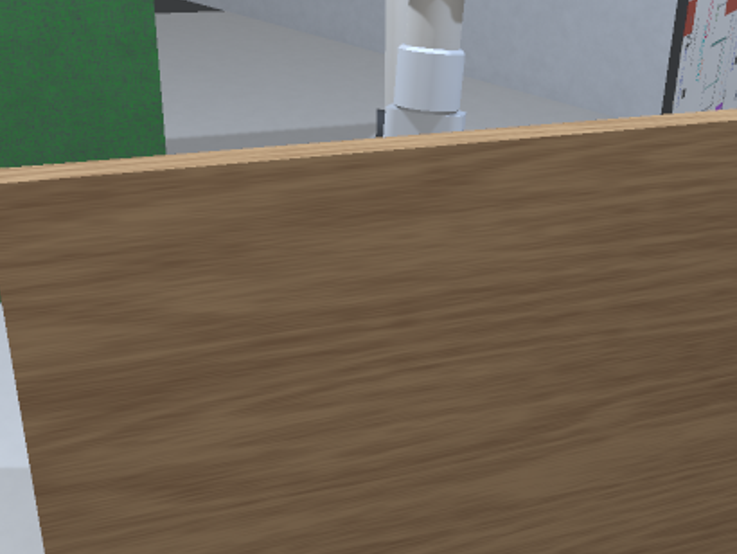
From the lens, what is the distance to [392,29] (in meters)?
1.08

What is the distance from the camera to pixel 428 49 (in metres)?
0.72

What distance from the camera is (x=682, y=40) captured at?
898mm

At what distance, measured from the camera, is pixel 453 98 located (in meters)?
0.74

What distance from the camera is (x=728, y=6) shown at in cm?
98.1

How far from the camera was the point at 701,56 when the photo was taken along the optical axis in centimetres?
95.9

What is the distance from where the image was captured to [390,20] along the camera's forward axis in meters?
1.08

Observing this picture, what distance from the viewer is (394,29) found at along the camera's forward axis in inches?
42.60
